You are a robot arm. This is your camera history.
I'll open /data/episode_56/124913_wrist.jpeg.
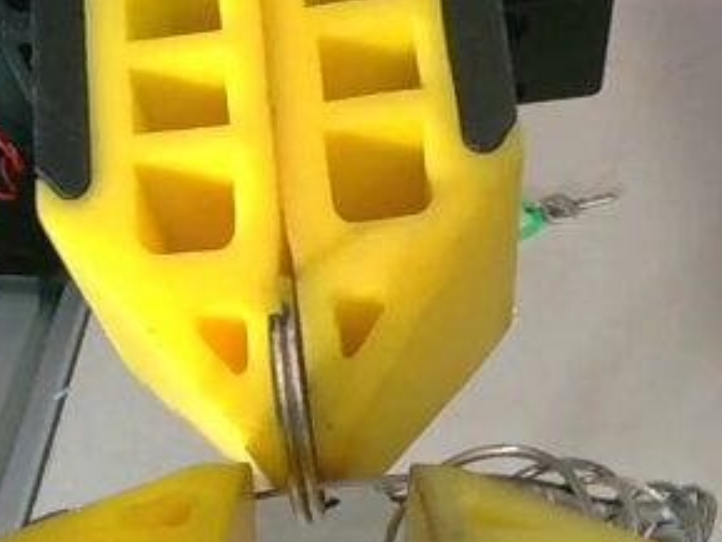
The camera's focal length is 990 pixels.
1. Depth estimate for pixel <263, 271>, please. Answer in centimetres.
About 9.6 centimetres
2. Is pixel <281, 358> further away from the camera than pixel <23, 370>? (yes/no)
No
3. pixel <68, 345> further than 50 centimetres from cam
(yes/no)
No
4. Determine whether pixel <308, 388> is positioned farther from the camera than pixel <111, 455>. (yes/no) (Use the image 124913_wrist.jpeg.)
No
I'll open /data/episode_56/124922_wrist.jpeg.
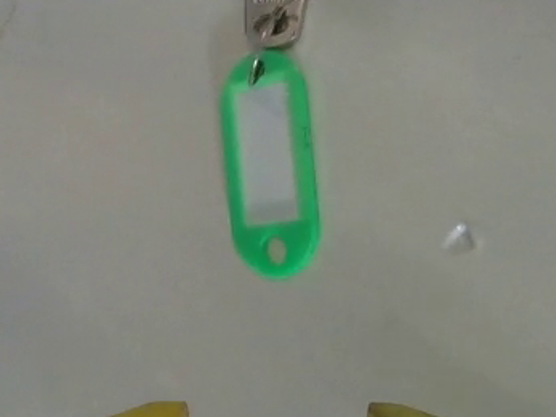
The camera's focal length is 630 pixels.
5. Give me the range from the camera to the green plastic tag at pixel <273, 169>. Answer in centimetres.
About 13.6 centimetres
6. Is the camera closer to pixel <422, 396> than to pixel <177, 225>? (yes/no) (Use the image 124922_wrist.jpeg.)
Yes
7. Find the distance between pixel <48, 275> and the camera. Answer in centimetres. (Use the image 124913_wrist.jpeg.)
About 38.2 centimetres
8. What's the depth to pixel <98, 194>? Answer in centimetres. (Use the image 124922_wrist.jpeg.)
About 17.1 centimetres
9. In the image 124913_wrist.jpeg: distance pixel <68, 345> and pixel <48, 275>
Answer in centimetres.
About 3.1 centimetres
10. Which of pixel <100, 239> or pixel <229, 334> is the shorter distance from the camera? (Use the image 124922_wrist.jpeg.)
Pixel <229, 334>
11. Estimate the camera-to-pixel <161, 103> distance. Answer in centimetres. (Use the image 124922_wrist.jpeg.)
About 15.7 centimetres
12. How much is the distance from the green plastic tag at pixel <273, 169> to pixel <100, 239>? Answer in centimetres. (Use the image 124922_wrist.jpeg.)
About 6.0 centimetres
